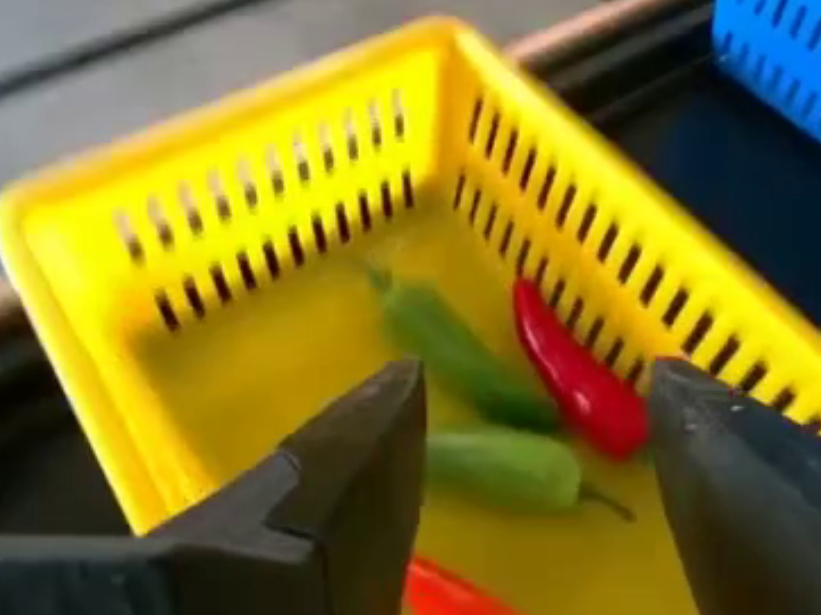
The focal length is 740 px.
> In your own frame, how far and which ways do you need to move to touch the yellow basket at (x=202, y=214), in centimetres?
left by 7.4cm / up by 0.9cm / forward by 6.7cm
